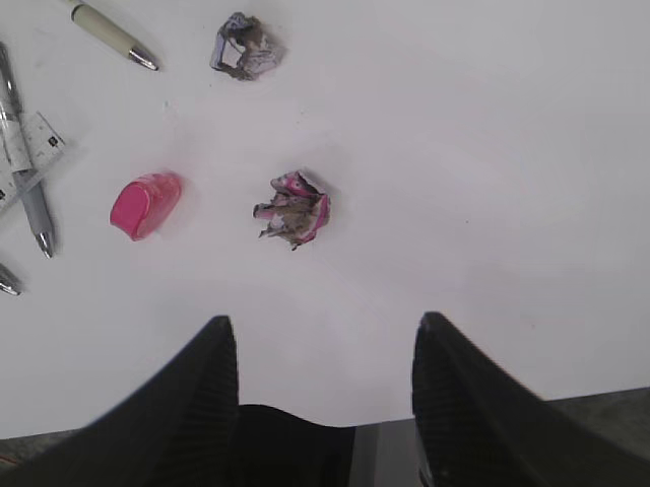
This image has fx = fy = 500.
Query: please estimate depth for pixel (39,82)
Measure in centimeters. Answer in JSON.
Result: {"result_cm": 30.3}
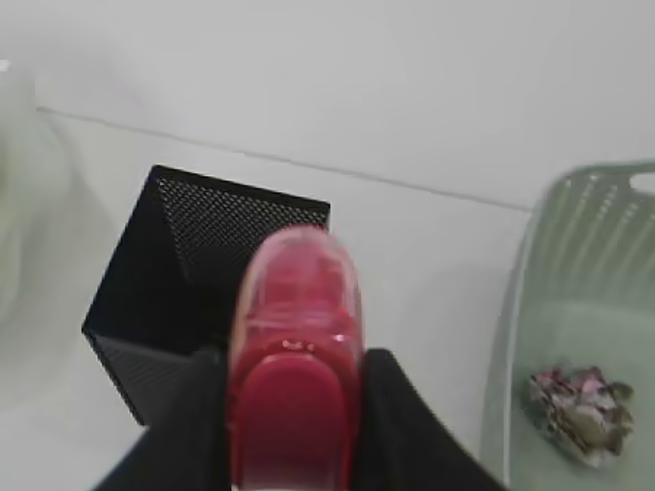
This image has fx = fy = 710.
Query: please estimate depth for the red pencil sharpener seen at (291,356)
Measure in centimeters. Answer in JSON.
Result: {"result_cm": 10.0}
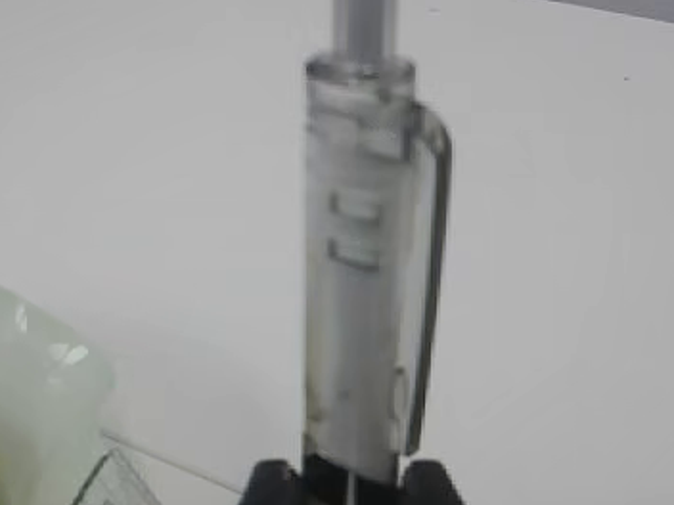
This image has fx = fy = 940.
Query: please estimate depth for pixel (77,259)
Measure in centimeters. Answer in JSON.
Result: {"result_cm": 45.2}
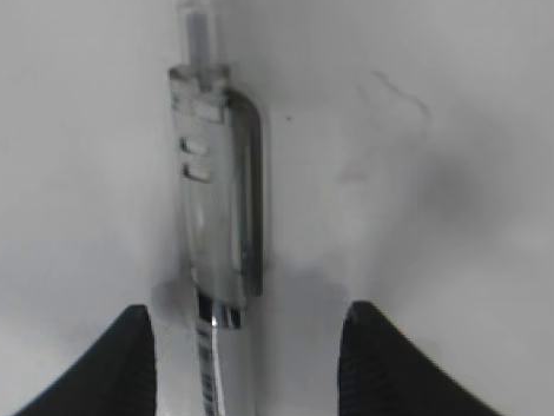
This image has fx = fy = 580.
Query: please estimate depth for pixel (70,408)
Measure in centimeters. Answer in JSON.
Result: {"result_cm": 8.0}
